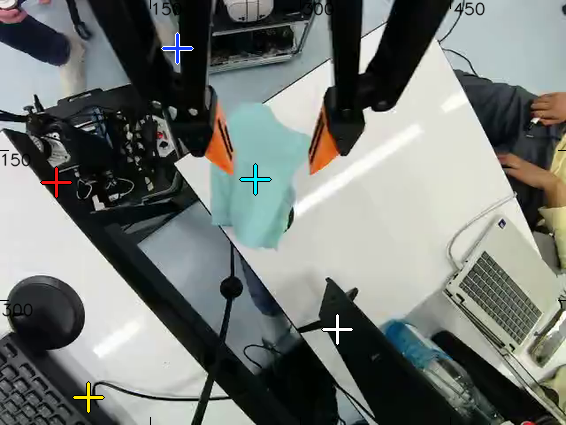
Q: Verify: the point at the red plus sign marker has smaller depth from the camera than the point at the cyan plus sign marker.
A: Yes
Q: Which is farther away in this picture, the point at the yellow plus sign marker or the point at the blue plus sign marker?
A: Of the point at the yellow plus sign marker and the point at the blue plus sign marker, the one with the larger depth is the point at the blue plus sign marker.
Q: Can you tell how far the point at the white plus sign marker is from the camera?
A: Seen from the camera, the point at the white plus sign marker lies at a depth of 32.5 centimeters.
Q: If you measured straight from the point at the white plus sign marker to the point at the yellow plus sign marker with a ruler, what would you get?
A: A string stretched from the point at the white plus sign marker to the point at the yellow plus sign marker would measure 33.3 centimeters.
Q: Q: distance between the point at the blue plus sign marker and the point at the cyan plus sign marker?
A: The distance of the point at the blue plus sign marker from the point at the cyan plus sign marker is about 115.7 centimeters.
